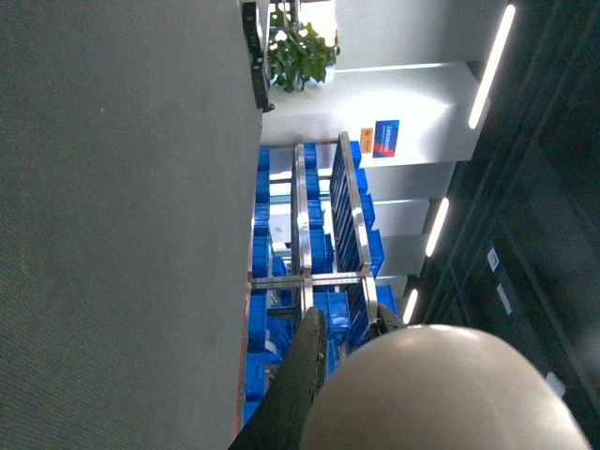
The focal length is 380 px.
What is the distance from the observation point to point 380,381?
0.234ft

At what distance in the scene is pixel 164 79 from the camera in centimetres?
47.6

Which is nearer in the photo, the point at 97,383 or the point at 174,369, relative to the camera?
the point at 97,383

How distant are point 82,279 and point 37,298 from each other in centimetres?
4.6

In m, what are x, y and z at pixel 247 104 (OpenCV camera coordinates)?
(-0.182, -0.374, 1.091)

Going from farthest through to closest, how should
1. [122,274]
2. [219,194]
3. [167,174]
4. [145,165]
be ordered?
1. [219,194]
2. [167,174]
3. [145,165]
4. [122,274]

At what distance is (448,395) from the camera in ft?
0.22

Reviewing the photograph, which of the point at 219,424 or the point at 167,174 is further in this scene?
the point at 219,424

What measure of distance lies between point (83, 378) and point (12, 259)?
107 mm

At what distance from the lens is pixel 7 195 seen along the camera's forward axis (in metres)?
0.21

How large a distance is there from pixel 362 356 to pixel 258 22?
1316 mm

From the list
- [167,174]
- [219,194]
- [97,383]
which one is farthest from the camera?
[219,194]

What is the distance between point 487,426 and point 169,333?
16.72 inches

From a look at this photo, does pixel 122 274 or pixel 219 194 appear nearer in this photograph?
pixel 122 274

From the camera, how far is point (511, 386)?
67 mm

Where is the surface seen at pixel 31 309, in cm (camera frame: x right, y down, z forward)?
(-16.7, 4.6, 22.4)

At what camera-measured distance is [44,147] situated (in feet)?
0.80

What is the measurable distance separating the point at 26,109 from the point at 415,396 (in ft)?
0.90

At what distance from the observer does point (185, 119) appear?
0.55 metres

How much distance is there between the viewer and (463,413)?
0.208ft

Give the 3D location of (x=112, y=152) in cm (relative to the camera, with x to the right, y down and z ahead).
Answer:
(-17.5, -7.2, 33.3)

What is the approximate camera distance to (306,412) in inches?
2.79

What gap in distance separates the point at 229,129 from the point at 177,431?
0.62 m
